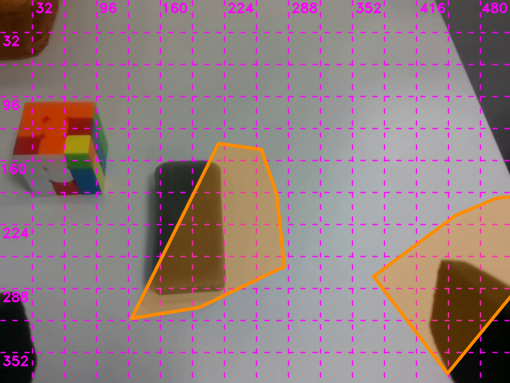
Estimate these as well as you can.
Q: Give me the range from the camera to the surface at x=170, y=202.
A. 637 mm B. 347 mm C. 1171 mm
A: B
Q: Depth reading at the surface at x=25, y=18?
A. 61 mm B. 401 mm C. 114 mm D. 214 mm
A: B
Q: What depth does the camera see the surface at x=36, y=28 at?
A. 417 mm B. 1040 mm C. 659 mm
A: A
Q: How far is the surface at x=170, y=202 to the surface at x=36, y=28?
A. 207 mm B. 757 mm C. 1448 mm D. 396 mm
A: A
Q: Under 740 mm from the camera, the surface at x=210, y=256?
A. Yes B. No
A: A
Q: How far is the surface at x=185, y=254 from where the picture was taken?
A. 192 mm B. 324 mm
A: B
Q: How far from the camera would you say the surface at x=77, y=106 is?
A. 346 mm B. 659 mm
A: A
